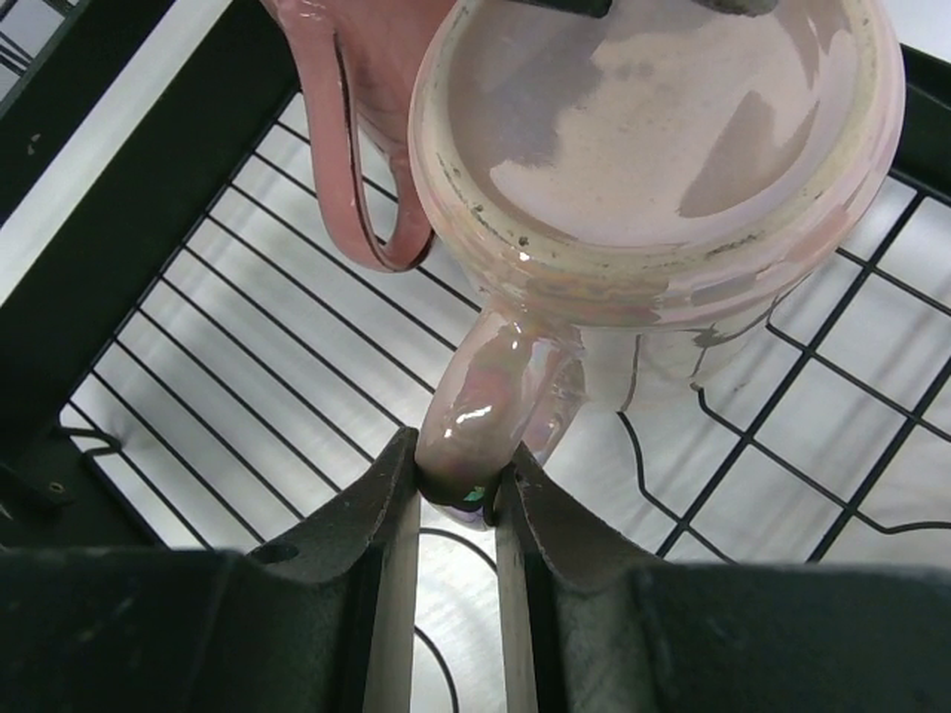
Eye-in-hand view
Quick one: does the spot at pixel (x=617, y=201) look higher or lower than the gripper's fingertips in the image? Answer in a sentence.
In the image, the spot at pixel (x=617, y=201) appears higher than the gripper's fingertips.
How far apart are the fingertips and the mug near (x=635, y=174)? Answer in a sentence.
The mug near (x=635, y=174) sits 8.1 centimetres from the gripper's fingertips.
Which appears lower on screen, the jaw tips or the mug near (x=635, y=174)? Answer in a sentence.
In the camera image, the jaw tips appear lower than the mug near (x=635, y=174).
